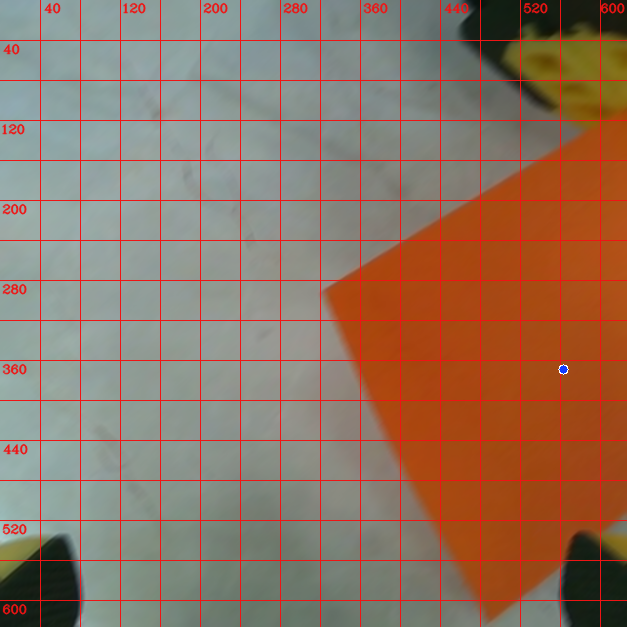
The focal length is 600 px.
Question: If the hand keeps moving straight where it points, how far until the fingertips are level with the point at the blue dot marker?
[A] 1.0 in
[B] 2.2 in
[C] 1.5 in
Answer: [B] 2.2 in

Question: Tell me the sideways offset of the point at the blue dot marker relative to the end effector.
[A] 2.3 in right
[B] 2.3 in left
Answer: [A] 2.3 in right

